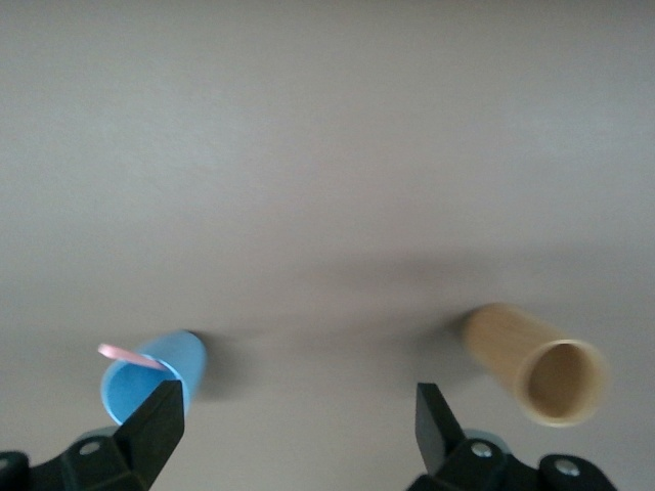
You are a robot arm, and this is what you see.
Prompt: How far should you strafe to line up with the chopstick in meters?
Response: 0.166 metres left

Prompt: Please estimate how far the chopstick lies ahead of the gripper tips along its pointing axis. In meters, please.
Response: 0.187 metres

